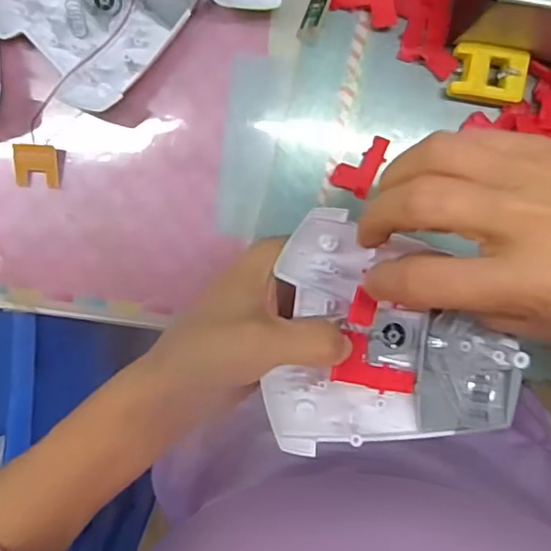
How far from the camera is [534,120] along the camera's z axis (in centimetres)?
31.8

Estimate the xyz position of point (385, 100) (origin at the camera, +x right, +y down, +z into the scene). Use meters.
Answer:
(0.065, -0.103, 0.334)

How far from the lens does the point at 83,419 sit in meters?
0.289

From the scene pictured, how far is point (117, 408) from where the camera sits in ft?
0.911

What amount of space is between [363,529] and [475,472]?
0.293ft

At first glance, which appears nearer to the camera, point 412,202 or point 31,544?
point 412,202

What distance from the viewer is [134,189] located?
0.342 meters

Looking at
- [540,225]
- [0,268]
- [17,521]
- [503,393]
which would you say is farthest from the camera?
[0,268]

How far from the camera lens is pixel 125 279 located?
352 mm

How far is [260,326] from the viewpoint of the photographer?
235 millimetres

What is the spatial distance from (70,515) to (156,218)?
164 millimetres

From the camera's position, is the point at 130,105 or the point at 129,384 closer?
the point at 129,384

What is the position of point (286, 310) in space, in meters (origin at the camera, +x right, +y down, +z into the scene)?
(0.006, 0.014, 0.256)

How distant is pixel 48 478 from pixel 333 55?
27.5cm

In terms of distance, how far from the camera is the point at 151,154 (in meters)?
0.339

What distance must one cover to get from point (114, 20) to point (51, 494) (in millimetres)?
254

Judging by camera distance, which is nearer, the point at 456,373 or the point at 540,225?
the point at 540,225

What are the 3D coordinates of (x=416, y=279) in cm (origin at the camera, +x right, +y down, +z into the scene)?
(4.7, 0.0, 19.0)

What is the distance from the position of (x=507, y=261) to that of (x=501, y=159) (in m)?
0.033

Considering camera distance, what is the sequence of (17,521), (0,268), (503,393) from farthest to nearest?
1. (0,268)
2. (17,521)
3. (503,393)

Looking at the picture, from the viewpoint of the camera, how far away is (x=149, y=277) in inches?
13.80

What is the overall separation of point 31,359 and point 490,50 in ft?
1.205

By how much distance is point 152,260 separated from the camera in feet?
1.143
